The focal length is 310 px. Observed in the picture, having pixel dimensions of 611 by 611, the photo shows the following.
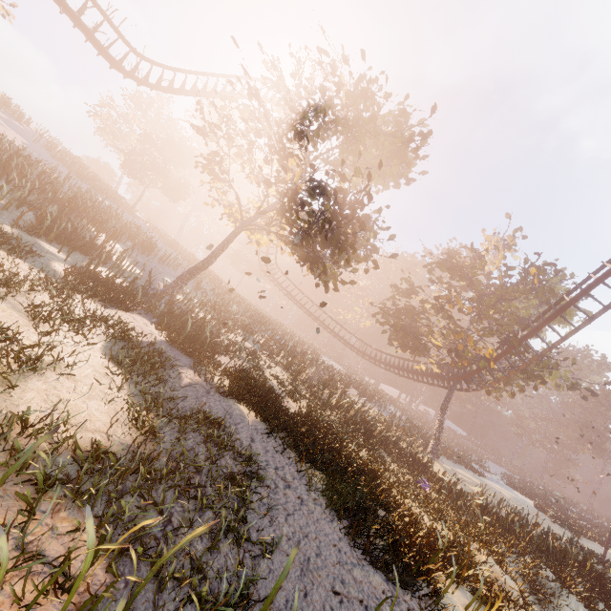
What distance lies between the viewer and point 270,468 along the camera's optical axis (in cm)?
695

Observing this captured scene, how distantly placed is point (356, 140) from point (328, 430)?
1325cm

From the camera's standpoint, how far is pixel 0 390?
4.19m

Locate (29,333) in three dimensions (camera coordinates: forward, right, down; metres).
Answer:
(5.65, -5.11, 0.52)

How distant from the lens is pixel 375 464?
1392cm

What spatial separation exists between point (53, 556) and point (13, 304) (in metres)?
5.81

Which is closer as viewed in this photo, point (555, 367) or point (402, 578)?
point (402, 578)

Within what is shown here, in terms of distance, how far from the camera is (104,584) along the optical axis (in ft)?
9.32

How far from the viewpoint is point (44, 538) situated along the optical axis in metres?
2.89

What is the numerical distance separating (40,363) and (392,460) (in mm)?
17011

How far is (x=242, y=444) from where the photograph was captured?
7156 millimetres

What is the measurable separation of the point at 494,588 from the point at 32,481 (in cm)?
1215

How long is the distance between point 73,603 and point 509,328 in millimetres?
25167

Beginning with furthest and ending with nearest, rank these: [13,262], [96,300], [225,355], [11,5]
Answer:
[11,5]
[225,355]
[96,300]
[13,262]

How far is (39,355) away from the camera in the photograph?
4953 mm

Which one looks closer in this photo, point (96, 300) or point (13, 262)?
point (13, 262)

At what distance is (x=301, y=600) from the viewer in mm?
4047

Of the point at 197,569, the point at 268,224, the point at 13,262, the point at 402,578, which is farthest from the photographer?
the point at 268,224

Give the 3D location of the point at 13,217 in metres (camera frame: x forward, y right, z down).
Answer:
(11.15, -10.64, -3.22)

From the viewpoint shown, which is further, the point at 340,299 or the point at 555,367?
the point at 340,299

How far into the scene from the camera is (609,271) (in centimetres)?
1708

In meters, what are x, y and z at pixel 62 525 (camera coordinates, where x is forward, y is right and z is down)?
(3.09, -2.46, 2.23)

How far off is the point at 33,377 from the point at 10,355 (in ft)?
2.00
